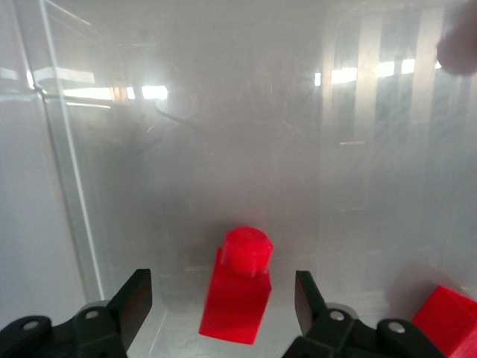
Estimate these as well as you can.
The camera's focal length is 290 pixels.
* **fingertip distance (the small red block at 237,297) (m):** 0.02
